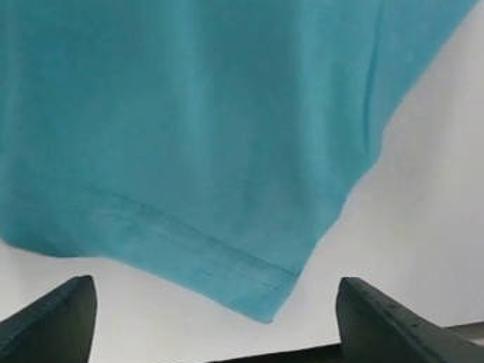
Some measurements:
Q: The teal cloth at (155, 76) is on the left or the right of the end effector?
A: left
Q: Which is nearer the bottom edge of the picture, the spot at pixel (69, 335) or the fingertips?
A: the spot at pixel (69, 335)
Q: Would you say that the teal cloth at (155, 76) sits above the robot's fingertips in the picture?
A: yes
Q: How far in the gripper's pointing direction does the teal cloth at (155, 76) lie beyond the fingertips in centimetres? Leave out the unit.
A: 3.4
